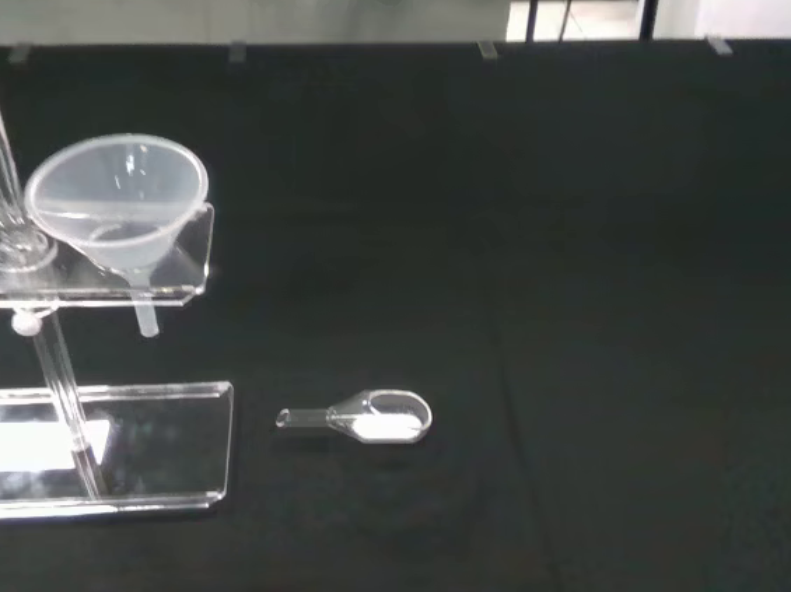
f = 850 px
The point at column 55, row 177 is 0.21 meters above the table.
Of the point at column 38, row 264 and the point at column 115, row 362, the point at column 38, row 264 is higher.
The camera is 0.48 meters above the table.
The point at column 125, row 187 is 0.19 meters above the table.
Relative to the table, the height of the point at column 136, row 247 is 0.21 meters.
